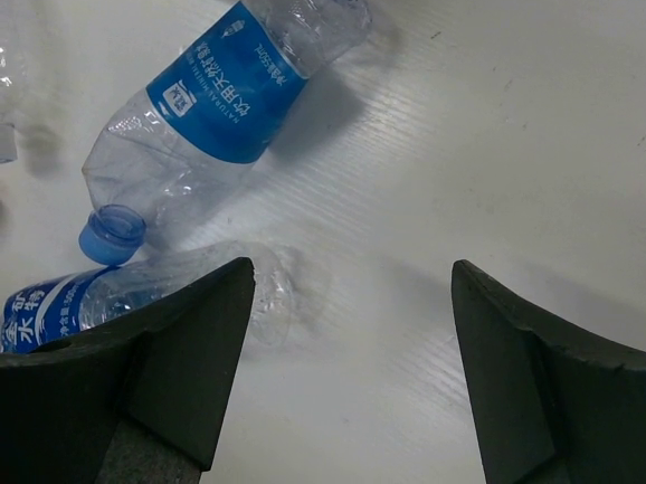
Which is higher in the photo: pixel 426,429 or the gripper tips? the gripper tips
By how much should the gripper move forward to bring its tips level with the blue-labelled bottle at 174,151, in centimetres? 8.2
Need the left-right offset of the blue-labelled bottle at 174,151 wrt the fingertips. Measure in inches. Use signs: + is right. -3.6
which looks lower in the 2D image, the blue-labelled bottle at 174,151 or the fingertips the fingertips
